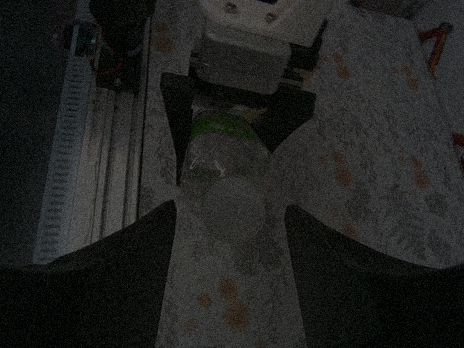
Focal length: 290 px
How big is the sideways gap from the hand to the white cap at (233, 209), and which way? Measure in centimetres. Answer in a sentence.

Laterally, the white cap at (233, 209) lies away from the gripper tips by 0.2cm to the right.

